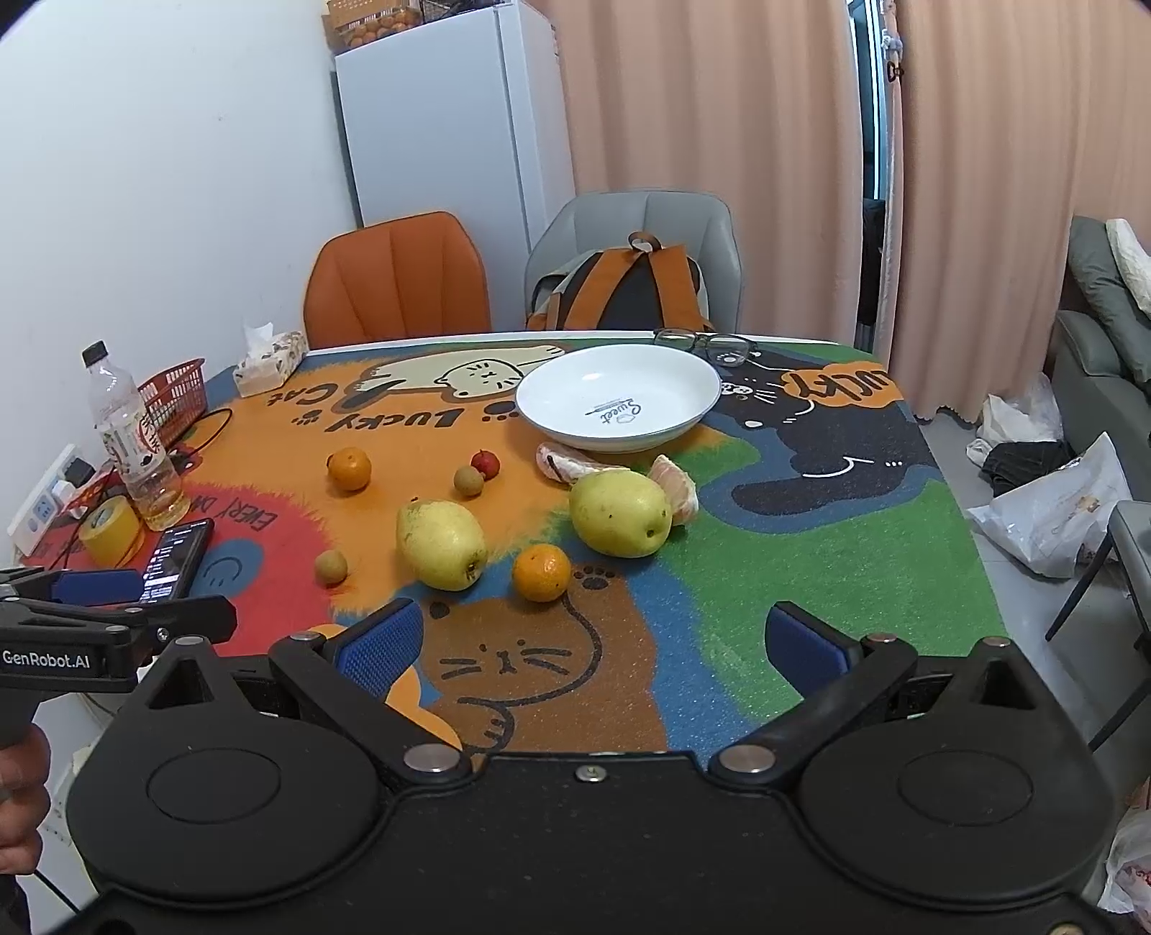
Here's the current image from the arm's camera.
Q1. If I stand where the camera is, which way do I move my hand to go from the bottle at (157, 488) to the small orange at (541, 569), right or left?
A1. Right.

Q2. If the bottle at (157, 488) and the tissue pack were towed in a line straight toward the camera, would the tissue pack be in front?
A2. No.

Q3. To find the small orange at (541, 569) in the image after spotting the tissue pack, should I look right or left?
A3. Right.

